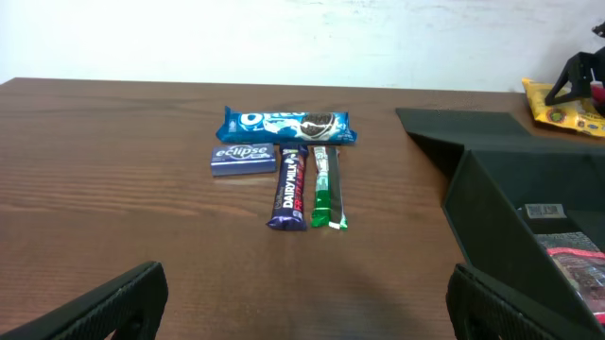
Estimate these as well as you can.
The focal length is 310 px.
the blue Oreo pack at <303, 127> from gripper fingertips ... 32.7 cm
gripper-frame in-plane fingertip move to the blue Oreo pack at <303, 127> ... 0.2 cm to the left, 5.7 cm down
